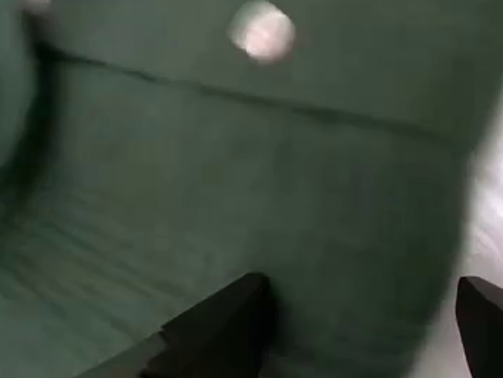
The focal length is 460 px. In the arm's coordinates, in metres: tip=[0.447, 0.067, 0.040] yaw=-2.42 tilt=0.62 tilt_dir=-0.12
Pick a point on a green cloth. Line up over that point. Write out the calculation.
Green cloth: at (221, 166)
Going straight down, the gripper lands at: (365, 294)
Error right in the picture ≈ -0.035 m
Error up in the picture ≈ 0.032 m
Picture right, in the arm's axes = (cos(yaw), sin(yaw)) = (cos(-2.42), sin(-2.42)) = (-0.751, -0.661)
Picture up, in the arm's axes = (-sin(yaw), cos(yaw)) = (0.661, -0.751)
Move = error right × picture right + error up × picture up = -0.035 × (-0.751, -0.661) + 0.032 × (0.661, -0.751) = (0.047, -0.001) m
Target = tip + move = (0.447, 0.067) + (0.047, -0.001) = (0.494, 0.066) m
Distance to move = √(0.047² + (-0.001)²) = 0.047 m
Lined up already (within 0.02 m)? 0.047 ≥ 0.02, so no
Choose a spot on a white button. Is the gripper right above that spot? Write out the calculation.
White button: at (262, 30)
Going straight down, the gripper lands at: (365, 294)
Error right in the picture ≈ -0.024 m
Error up in the picture ≈ 0.066 m
Picture right, in the arm's axes = (cos(yaw), sin(yaw)) = (cos(-2.42), sin(-2.42)) = (-0.751, -0.661)
Picture up, in the arm's axes = (-sin(yaw), cos(yaw)) = (0.661, -0.751)
Move = error right × picture right + error up × picture up = -0.024 × (-0.751, -0.661) + 0.066 × (0.661, -0.751) = (0.062, -0.034) m
Target = tip + move = (0.447, 0.067) + (0.062, -0.034) = (0.509, 0.033) m
Distance to move = √(0.062² + (-0.034)²) = 0.071 m
Lined up (within 0.02 m)? 0.071 ≥ 0.02, so no
